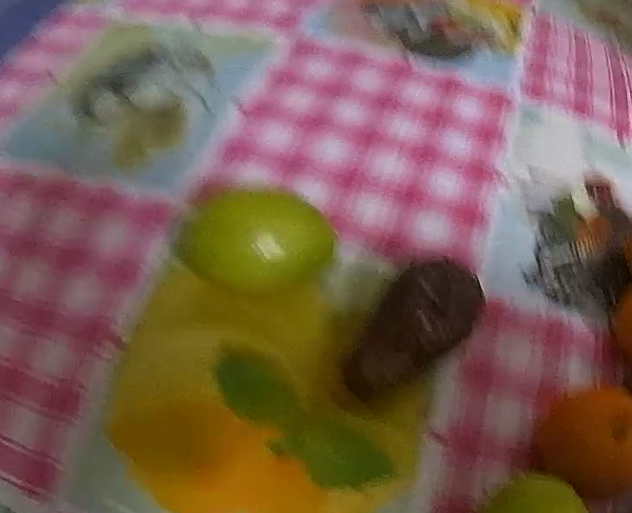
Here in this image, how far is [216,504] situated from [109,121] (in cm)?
18.5

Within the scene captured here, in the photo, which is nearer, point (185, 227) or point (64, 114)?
point (185, 227)

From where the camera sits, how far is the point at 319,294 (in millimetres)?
199

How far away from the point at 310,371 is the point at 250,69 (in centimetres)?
16.6

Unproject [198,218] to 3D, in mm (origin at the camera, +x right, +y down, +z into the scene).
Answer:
(-40, -14, 180)

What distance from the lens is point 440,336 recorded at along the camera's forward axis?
0.166 metres

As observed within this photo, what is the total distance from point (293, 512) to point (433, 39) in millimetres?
257

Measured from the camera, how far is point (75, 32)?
0.961 feet

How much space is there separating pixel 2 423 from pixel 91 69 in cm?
19.1

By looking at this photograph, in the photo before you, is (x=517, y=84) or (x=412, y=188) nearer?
(x=412, y=188)

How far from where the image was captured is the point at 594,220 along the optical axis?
229 mm

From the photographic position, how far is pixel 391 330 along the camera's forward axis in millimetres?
168

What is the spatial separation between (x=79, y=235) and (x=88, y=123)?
0.070 metres

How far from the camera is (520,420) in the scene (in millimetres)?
174

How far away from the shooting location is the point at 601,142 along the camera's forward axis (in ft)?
0.837

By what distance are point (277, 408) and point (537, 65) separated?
0.800 ft

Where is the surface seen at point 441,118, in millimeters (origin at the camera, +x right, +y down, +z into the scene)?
(58, -70, 255)

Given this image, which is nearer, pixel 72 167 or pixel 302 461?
pixel 302 461

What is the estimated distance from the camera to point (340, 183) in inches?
9.01

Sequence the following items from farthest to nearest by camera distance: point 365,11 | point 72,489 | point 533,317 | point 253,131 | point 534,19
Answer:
point 534,19 > point 365,11 > point 253,131 > point 533,317 > point 72,489

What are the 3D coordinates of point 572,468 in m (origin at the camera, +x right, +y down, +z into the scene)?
(0.079, 0.065, 0.144)

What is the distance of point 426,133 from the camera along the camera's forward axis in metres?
0.249

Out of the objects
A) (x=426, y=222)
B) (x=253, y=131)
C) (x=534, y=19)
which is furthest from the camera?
(x=534, y=19)
